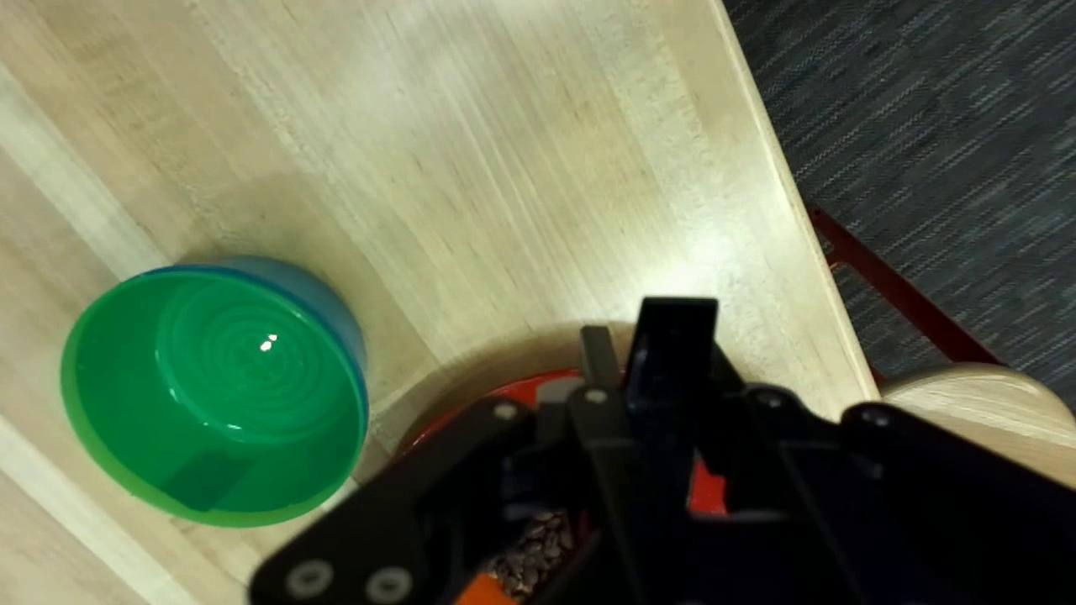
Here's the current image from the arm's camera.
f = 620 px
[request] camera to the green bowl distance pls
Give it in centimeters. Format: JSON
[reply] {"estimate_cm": 29.2}
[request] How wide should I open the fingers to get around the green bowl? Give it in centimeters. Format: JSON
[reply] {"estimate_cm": 12.2}
